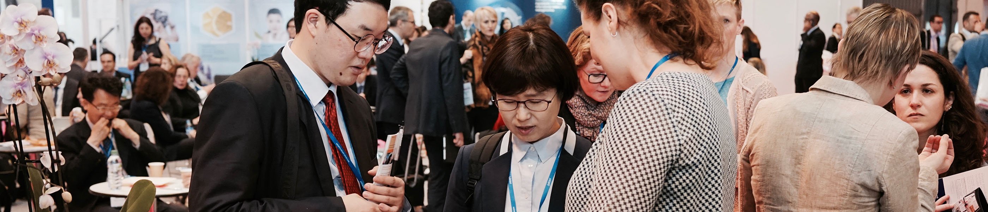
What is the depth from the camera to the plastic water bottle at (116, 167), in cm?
393.4
